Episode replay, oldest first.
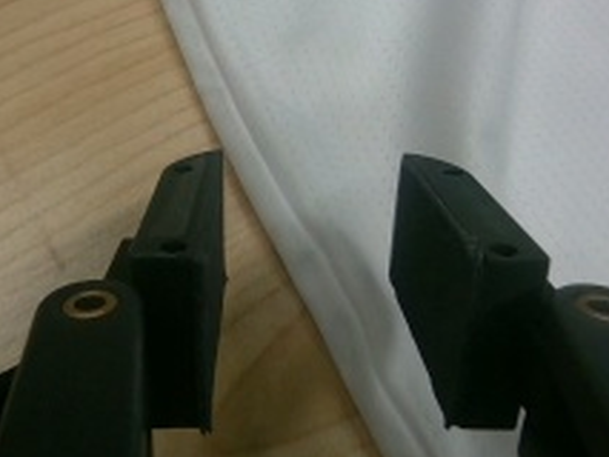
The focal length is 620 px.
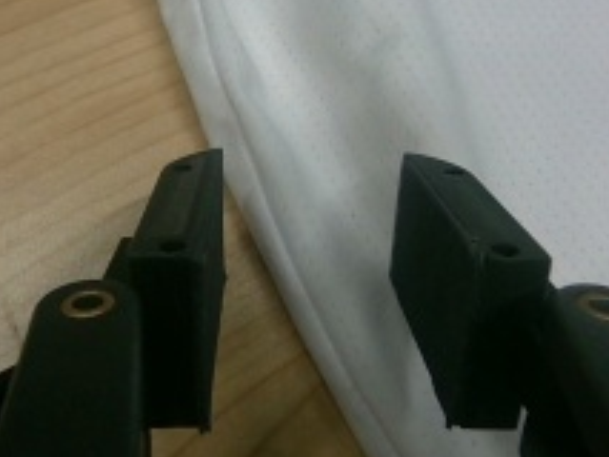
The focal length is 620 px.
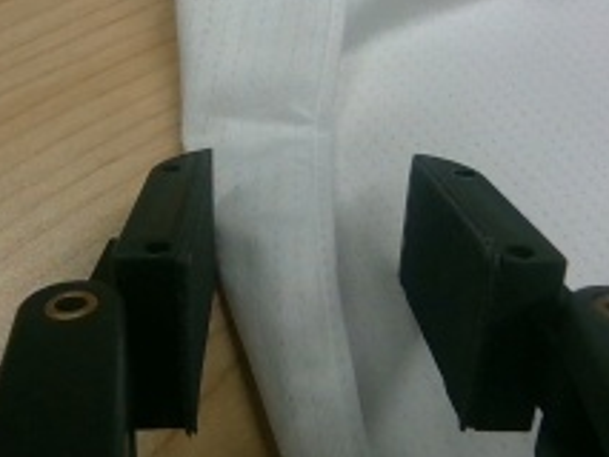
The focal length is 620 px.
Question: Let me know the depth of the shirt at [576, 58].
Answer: Roughly 146mm.

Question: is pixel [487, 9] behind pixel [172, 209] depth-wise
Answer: Yes.

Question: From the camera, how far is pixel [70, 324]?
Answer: Roughly 65mm.

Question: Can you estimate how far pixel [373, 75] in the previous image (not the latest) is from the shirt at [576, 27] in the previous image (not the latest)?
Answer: Roughly 56mm.

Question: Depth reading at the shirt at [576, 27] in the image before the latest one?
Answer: Roughly 150mm.

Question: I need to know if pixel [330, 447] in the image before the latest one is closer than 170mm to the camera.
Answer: Yes.

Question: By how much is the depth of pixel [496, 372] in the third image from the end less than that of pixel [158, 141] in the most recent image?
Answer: 39mm.

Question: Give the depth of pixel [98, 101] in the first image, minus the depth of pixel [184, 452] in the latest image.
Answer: 32mm.

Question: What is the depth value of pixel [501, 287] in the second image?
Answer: Roughly 73mm.

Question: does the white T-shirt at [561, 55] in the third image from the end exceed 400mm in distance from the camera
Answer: No.

